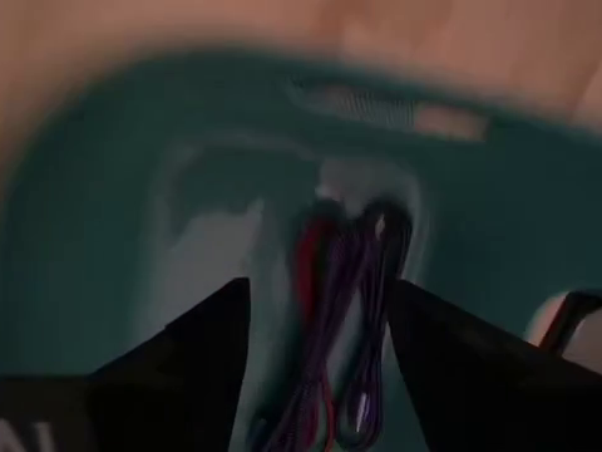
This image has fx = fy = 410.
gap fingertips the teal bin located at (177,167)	123 millimeters
